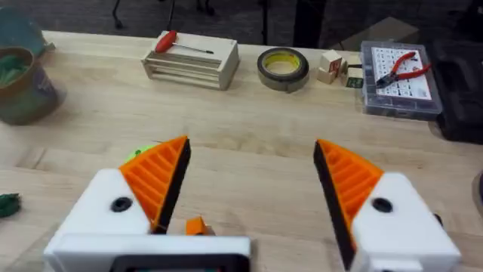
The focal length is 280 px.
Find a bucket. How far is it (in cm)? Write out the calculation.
Location: (29, 97)
Opposite edges: (29, 51), (29, 122)
Span in pixels = 122 - 51 = 71 px
Real span ≈ 14.2 cm
Depth = focal length * real span / span in pixels = 280 * 14.2 / 71 = 56.0 cm
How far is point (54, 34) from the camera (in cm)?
75.6
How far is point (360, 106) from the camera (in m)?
0.549
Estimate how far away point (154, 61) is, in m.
0.594
